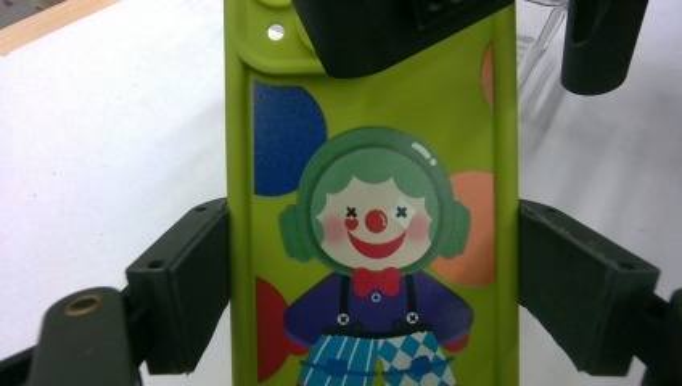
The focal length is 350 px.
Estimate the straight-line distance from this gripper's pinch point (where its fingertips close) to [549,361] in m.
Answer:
0.112

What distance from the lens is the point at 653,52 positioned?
0.877 ft

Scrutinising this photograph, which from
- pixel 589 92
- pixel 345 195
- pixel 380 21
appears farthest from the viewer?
pixel 589 92

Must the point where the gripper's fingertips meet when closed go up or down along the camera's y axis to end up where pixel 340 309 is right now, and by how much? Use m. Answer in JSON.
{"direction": "down", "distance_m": 0.021}

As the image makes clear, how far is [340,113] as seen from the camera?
8.6 cm

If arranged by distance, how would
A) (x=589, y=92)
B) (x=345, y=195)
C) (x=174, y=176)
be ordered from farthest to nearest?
(x=174, y=176) > (x=589, y=92) > (x=345, y=195)

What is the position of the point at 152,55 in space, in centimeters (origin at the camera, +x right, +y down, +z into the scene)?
(-15.4, -11.2, 28.2)

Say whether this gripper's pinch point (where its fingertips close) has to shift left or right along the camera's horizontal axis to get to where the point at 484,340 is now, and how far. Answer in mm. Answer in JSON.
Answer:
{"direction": "right", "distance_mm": 26}

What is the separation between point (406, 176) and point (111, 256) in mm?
172

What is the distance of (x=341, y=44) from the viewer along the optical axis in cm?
6.2

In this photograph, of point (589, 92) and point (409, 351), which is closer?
point (409, 351)

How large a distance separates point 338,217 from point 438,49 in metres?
0.052

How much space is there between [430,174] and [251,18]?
63 mm

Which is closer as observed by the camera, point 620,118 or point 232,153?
point 232,153

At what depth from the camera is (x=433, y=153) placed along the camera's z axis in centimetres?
8.2

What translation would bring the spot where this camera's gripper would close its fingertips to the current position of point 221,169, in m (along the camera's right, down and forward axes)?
(-0.083, -0.022, 0.101)

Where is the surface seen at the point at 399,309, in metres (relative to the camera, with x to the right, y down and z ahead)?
(0.014, 0.028, 0.085)

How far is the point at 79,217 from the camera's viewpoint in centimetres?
19.5

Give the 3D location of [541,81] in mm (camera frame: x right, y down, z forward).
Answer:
(145, -82, 252)

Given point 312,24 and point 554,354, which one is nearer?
point 312,24

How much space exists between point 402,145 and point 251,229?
0.138 ft

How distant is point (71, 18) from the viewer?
13.49 inches

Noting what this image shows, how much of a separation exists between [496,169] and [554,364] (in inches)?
4.71

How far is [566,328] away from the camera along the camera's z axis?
71 millimetres

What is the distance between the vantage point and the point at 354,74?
6.7 centimetres

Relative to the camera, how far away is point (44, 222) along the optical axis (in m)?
0.194
